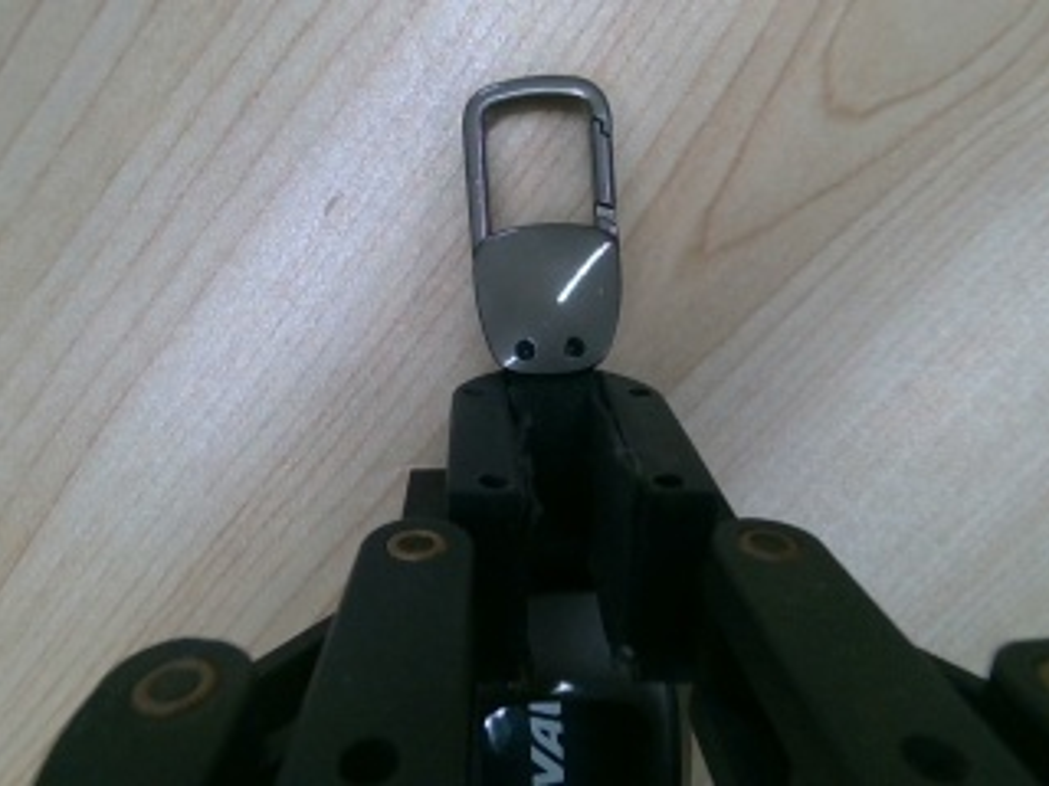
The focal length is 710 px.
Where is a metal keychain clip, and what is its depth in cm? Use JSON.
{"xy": [549, 286], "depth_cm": 8.8}
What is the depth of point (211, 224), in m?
0.113
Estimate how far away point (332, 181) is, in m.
0.111
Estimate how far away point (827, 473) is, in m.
0.118
